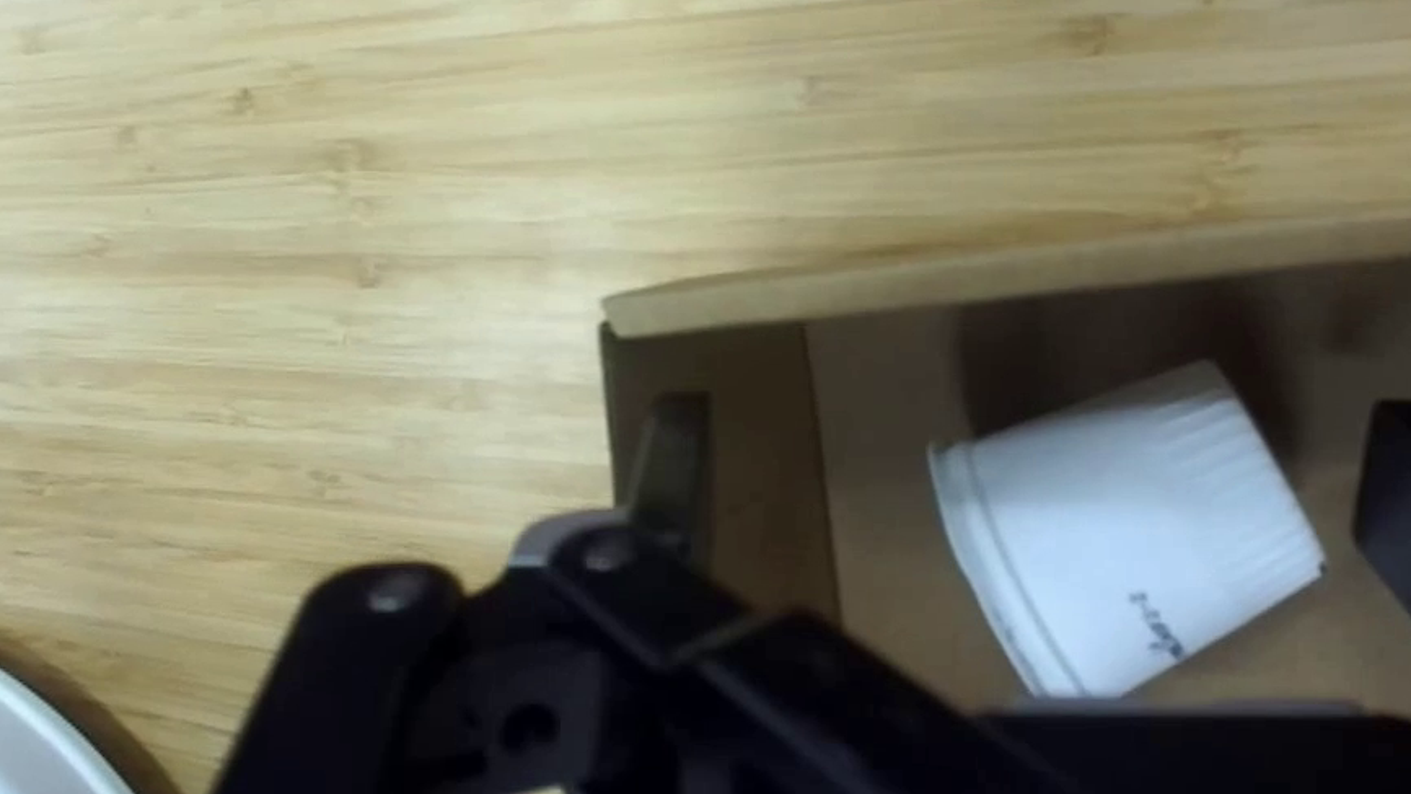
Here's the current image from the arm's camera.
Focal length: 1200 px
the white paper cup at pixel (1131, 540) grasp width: 4.7 cm
